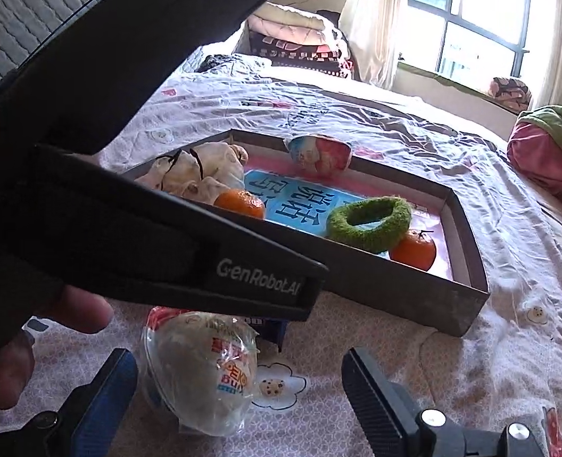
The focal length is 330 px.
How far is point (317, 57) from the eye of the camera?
69.73 inches

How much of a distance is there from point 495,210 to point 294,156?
321mm

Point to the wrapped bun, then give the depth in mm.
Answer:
[204,372], 105 mm

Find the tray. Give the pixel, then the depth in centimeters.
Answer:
(452, 312), 18.9 centimeters

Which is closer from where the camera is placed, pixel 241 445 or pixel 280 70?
pixel 241 445

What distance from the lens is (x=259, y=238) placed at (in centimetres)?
7.1

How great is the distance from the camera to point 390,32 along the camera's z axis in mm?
2172

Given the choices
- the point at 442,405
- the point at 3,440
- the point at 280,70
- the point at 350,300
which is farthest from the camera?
the point at 280,70

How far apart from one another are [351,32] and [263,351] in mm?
2703

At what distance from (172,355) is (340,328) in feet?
0.353

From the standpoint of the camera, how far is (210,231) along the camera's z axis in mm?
60

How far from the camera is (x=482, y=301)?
179 mm

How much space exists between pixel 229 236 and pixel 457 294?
0.574 ft

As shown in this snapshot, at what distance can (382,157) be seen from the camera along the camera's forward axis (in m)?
0.523

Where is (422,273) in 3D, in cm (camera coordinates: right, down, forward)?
(8.7, 2.5, 18.6)

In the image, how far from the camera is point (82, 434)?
0.058m

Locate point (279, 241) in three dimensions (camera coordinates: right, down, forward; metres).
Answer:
(-0.001, 0.008, 0.210)

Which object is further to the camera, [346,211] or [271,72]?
[271,72]

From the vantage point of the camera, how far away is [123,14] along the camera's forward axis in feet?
0.154
